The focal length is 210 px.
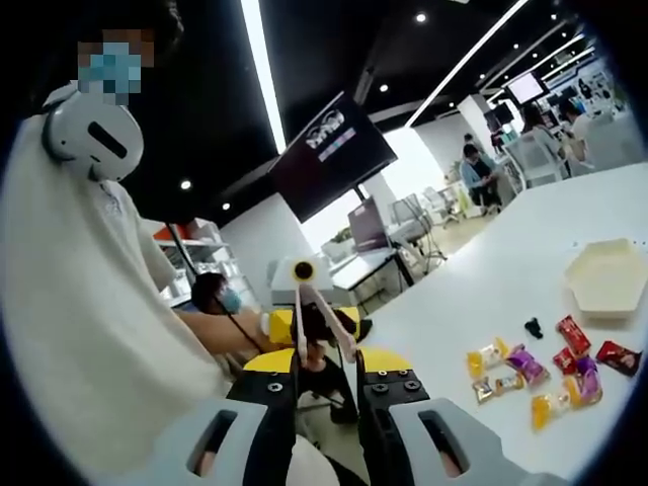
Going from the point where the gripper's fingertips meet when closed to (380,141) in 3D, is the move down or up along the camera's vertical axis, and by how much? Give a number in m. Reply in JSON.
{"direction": "up", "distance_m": 0.464}

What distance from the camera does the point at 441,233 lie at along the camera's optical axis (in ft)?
11.844

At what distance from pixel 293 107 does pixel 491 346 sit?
3.359 m

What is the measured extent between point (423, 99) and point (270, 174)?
180.51 inches

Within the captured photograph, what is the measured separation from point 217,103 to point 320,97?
5.201 feet

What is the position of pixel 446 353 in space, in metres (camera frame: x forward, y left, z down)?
(0.322, -0.219, 0.191)

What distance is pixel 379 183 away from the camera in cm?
444.5

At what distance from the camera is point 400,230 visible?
6.827ft

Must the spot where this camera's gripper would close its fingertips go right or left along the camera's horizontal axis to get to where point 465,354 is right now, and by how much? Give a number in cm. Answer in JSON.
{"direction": "right", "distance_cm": 22.8}

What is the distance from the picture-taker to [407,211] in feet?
9.656

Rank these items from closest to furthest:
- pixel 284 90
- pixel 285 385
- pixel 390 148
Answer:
pixel 285 385, pixel 390 148, pixel 284 90

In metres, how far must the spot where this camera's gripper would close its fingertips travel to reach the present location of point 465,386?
0.265

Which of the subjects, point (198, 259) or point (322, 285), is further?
point (198, 259)

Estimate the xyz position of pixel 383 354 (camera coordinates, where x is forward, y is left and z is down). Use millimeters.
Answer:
(98, -28, 53)

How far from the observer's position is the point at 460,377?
0.822 ft

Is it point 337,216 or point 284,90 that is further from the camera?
point 337,216

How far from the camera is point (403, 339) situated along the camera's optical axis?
0.453 m

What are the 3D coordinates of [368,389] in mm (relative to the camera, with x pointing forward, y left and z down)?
(72, -16, 55)

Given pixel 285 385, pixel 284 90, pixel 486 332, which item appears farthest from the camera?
pixel 284 90

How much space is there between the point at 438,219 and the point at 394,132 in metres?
2.421

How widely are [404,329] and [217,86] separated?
8.383 ft

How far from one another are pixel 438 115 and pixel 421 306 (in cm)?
603.8

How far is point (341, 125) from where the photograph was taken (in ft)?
2.440

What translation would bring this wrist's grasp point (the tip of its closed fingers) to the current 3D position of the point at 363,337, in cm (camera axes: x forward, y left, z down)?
(44.0, -9.1, 18.9)

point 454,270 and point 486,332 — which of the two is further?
point 454,270

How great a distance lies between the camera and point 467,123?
4.251 m

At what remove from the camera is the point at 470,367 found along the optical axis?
0.805 ft
